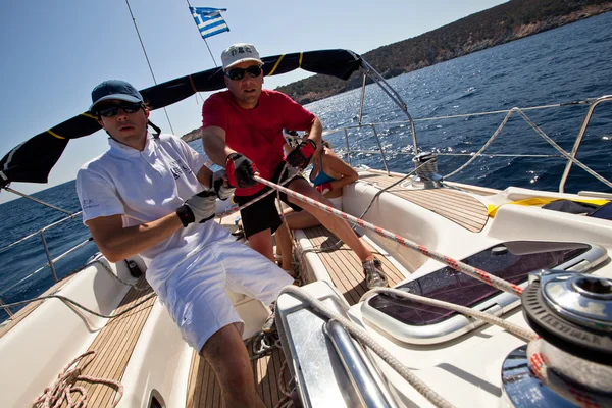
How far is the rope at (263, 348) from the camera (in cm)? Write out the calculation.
Endpoints: (250, 346), (281, 346)
True size ≈ 18.0 cm
Size in the image = 281 - 250 = 31 px
Focal length ≈ 320 px
Depth = focal length * true size / size in the image = 320 * 18.0 / 31 = 185.8 cm
